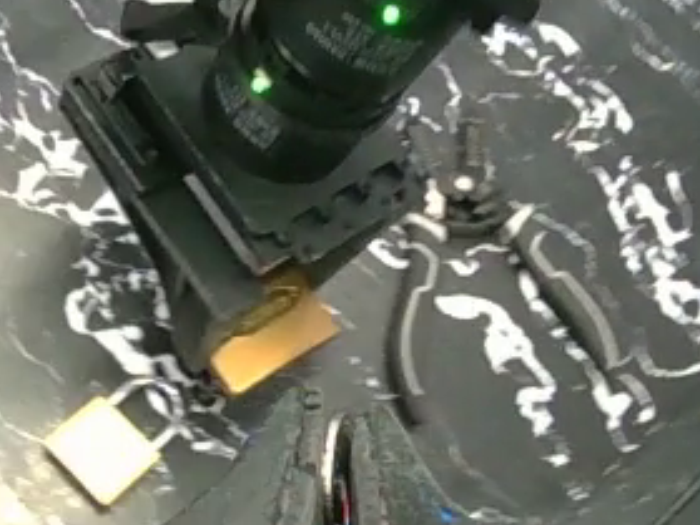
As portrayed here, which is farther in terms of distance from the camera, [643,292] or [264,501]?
[643,292]

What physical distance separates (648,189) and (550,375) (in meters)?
0.133

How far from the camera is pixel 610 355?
53.9 centimetres

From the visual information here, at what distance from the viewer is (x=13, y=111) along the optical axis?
0.506 m

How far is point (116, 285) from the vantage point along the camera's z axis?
485mm

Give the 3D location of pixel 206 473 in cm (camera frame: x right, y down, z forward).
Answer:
(-6.1, 9.0, 46.2)

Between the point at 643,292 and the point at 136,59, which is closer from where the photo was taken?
the point at 136,59

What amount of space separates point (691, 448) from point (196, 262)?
29.1 cm

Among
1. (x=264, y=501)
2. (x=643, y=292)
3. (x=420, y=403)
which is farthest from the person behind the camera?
(x=643, y=292)

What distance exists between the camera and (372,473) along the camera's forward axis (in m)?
0.114

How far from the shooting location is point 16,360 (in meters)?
0.458

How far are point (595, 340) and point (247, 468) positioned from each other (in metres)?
0.445

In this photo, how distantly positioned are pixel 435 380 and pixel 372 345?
0.034 meters

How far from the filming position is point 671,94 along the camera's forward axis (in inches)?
24.70

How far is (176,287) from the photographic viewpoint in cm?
39.7

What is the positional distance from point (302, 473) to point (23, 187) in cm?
40.8

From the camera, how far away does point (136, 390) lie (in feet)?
1.535

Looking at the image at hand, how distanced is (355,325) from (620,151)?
0.194 meters

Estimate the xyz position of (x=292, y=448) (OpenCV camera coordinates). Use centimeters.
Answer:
(-0.6, 2.1, 12.1)

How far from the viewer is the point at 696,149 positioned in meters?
0.616

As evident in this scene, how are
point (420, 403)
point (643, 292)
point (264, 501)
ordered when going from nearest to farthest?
point (264, 501)
point (420, 403)
point (643, 292)

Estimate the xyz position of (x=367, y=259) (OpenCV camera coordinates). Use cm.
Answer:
(0.9, -0.1, 52.7)

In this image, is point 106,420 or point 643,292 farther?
point 643,292
